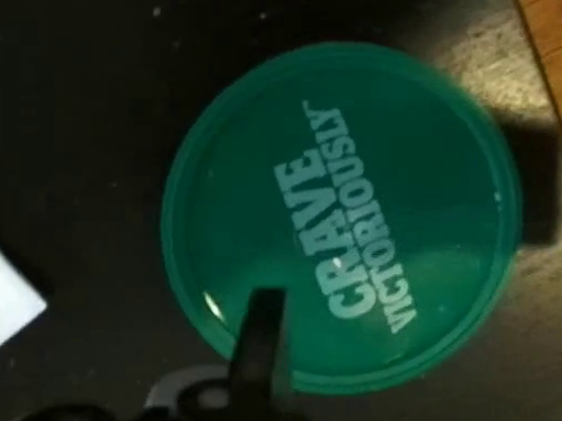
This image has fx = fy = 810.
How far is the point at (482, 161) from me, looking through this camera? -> around 194mm
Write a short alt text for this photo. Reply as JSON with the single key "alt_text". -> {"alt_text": "A round green lid printed with the words CRAVE VICTORIOUSLY, seen from above on a dark surface."}
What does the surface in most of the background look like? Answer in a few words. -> Dark, almost black
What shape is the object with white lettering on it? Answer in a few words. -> Round, like a disc
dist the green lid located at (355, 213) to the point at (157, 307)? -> around 56mm
